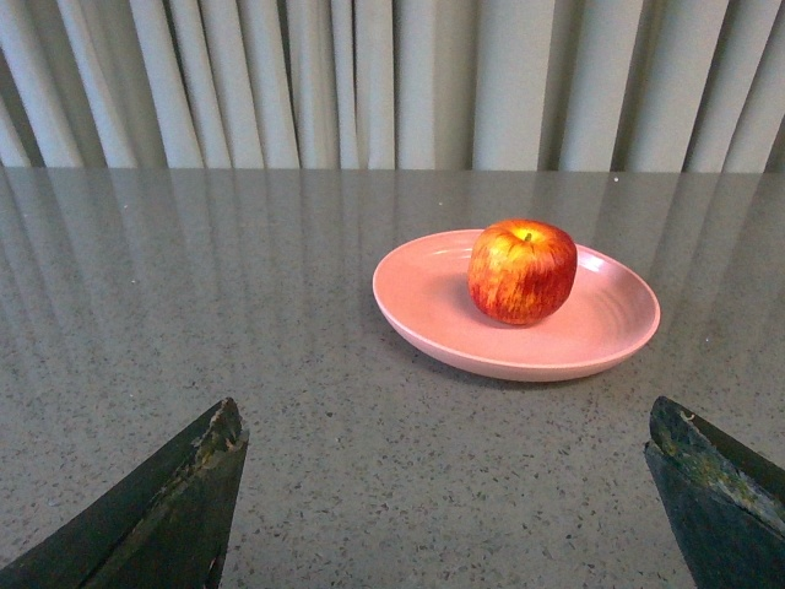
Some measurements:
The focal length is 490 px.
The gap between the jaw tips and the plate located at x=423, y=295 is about 27 centimetres.
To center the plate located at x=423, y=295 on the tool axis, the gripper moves 2 centimetres right and 11 centimetres down.
